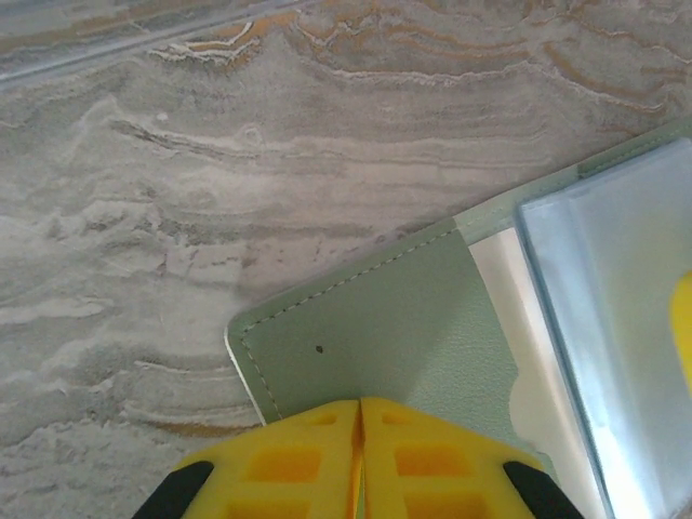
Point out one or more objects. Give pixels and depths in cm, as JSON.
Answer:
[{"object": "sage-green card holder", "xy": [368, 325], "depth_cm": 9.5}, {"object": "pale blue translucent panel", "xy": [616, 325], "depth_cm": 11.2}]

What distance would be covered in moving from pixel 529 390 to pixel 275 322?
68 millimetres

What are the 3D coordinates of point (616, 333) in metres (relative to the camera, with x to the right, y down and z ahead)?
(0.071, 0.020, 0.112)

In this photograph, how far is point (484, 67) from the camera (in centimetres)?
10.9

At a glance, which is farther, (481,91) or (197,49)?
(481,91)

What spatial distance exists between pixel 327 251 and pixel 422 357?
0.03 meters

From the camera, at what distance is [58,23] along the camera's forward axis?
0.245ft

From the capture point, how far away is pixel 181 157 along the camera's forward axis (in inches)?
3.24

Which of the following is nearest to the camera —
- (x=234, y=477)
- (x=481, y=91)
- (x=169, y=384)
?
(x=234, y=477)

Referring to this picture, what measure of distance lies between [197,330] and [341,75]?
63mm

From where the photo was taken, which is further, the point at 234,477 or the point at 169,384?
the point at 169,384

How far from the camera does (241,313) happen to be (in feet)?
0.28

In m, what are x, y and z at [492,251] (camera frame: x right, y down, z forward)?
(0.036, -0.002, 0.109)

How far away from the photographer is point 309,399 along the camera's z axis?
0.294ft

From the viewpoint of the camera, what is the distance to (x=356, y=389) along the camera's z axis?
93 millimetres

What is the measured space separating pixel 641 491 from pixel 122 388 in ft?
0.44

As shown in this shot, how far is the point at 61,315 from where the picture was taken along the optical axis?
0.246ft

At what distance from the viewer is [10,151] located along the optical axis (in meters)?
0.07
